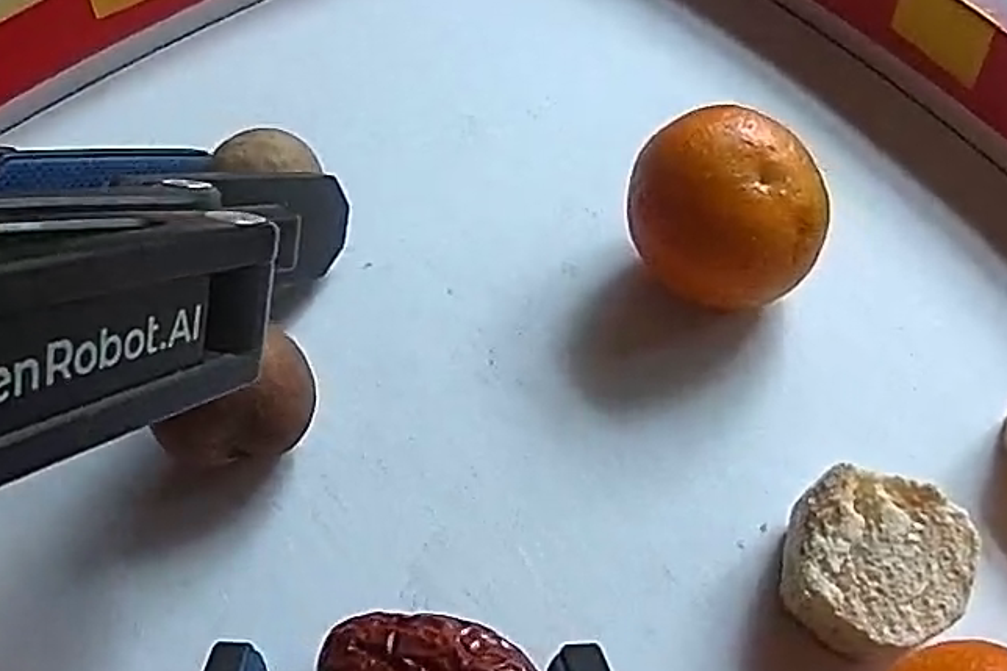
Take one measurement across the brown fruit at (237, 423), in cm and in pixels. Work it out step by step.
Physical span ≈ 2.4 cm
Edges: (188, 466), (308, 364)
Span in the image = sqrt((308 - 188)^2 + (466 - 364)^2) = 157 px
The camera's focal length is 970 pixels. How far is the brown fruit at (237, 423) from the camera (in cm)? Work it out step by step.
Distance = focal length * physical span / span in the image = 970 * 2.4 / 157 = 14.8 cm
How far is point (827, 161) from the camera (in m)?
0.17
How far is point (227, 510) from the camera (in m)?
0.15
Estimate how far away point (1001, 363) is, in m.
0.14
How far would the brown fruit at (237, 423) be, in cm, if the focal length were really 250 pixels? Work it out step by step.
Distance = focal length * physical span / span in the image = 250 * 2.4 / 157 = 3.8 cm
